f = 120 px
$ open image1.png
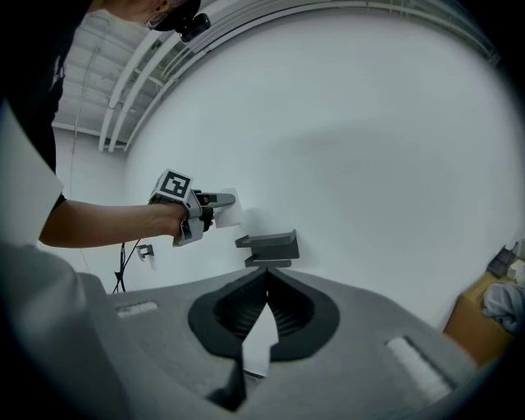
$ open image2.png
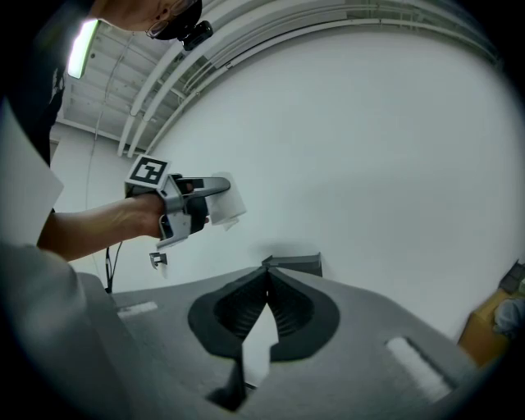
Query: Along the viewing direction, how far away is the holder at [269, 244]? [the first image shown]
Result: Along the camera's viewing axis, the holder at [269, 244] is 32 cm out.
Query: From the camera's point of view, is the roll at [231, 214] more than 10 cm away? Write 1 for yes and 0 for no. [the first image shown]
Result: 1
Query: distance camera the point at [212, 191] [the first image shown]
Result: The z-distance from the camera to the point at [212, 191] is 51 cm.
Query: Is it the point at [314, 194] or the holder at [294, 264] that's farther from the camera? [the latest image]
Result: Of the pair the point at [314, 194] and the holder at [294, 264], the one farther out is the point at [314, 194].
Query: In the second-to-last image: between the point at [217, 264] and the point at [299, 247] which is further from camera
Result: For the point at [217, 264] versus the point at [299, 247], the deeper object is the point at [217, 264].
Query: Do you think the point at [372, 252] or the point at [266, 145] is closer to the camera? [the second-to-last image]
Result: Looking at the point at [372, 252] and the point at [266, 145], what sits nearer the lens is the point at [372, 252].
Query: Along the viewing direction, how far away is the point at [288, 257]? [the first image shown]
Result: The camera is separated from the point at [288, 257] by 38 cm.
